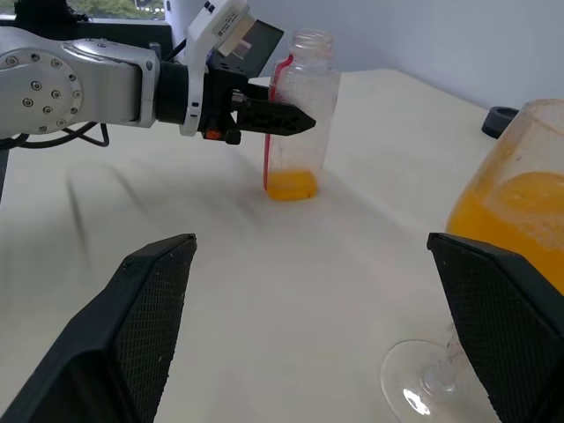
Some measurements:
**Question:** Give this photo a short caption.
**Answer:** Robot arm at a table with orange drinks

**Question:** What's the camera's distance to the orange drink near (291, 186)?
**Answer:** around 36.8 centimetres

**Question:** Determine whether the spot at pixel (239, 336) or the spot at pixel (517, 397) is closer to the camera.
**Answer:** the spot at pixel (517, 397)

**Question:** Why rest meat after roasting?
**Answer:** Resting lets the juices settle so the meat stays moist when cut.

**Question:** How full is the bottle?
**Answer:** The bottle is nearly empty, with just a little liquid at the bottom.

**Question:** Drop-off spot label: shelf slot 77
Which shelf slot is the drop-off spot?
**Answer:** Slot 77

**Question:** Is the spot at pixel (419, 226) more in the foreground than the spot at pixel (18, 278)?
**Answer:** no

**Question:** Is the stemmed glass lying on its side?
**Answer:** No, it's upright.

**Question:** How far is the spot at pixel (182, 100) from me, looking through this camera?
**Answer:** around 28.0 centimetres

